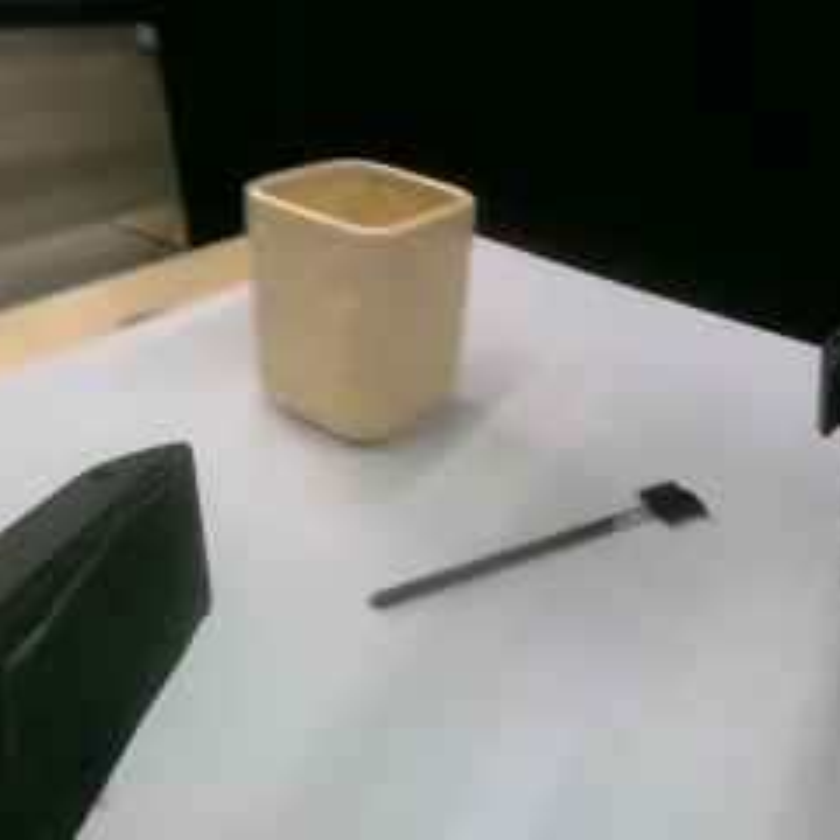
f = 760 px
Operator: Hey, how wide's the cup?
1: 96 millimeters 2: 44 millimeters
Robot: 1
